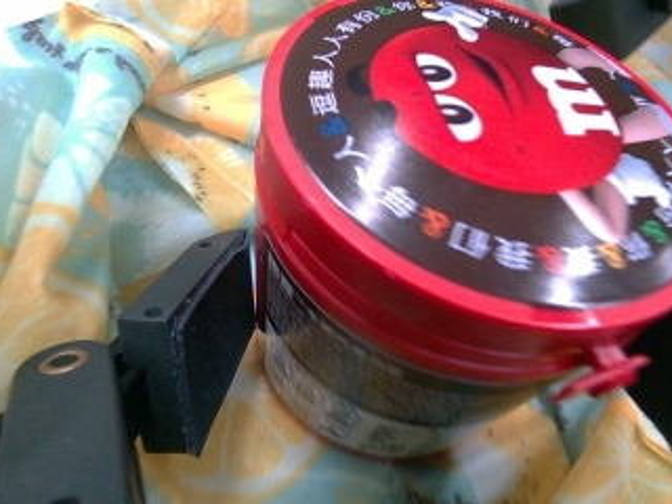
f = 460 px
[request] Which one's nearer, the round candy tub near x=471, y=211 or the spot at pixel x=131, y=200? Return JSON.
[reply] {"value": "round candy tub near x=471, y=211"}
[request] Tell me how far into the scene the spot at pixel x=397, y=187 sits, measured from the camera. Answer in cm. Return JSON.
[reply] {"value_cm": 4.3}
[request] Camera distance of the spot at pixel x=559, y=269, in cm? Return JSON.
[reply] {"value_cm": 4.0}
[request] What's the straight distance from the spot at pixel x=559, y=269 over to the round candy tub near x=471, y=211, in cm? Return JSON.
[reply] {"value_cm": 1.0}
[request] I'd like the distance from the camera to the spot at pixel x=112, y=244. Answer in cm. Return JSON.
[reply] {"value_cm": 11.3}
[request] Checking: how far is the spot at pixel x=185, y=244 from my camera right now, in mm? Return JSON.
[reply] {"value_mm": 115}
